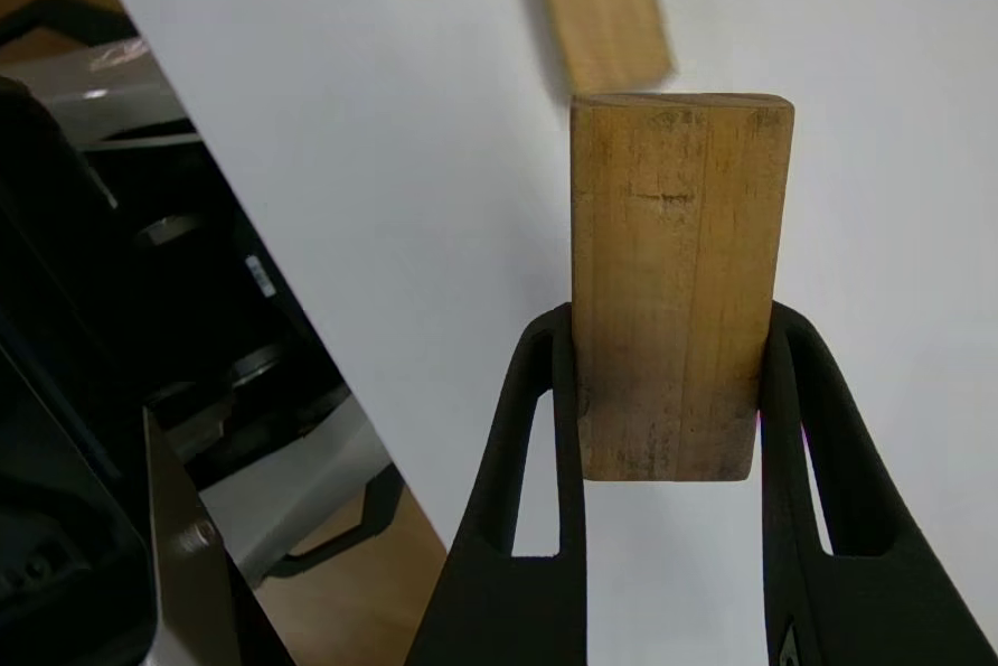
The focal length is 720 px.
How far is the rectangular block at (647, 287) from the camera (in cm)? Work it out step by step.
True span ≈ 3.3 cm
Edges: (573, 287), (773, 287)
Span in the image = 773 − 573 = 200 px
Depth = focal length × true span / span in the image = 720 × 3.3 / 200 = 11.9 cm
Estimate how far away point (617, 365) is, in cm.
12.8
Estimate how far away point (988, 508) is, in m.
0.304
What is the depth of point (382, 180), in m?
0.261
